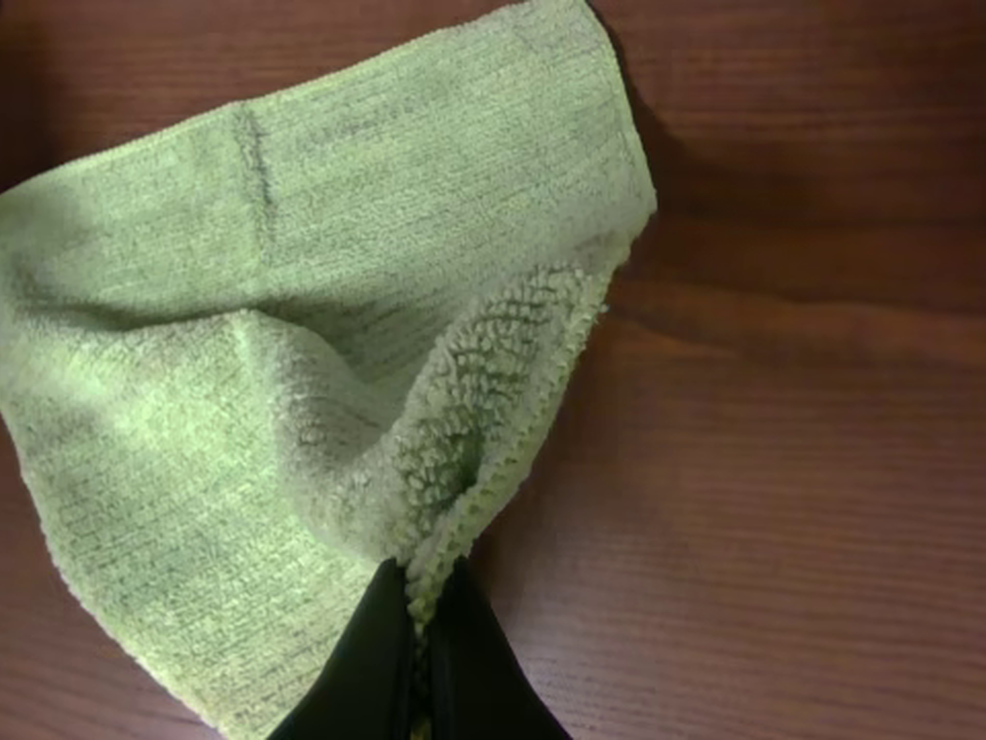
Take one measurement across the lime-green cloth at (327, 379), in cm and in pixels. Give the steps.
Real span ~ 25.1 cm
Edge pixels: (38, 505), (628, 249)
Span in pixels = sqrt((628 - 38)**2 + (505 - 249)**2) = 643 px
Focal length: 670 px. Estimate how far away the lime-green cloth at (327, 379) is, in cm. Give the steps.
Depth = focal length * real span / span in pixels = 670 * 25.1 / 643 = 26.2 cm
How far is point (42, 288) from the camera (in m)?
0.287
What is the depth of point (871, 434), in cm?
21.2
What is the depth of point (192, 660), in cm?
24.6
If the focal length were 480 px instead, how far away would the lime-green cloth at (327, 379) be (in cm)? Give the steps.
Depth = focal length * real span / span in pixels = 480 * 25.1 / 643 = 18.7 cm
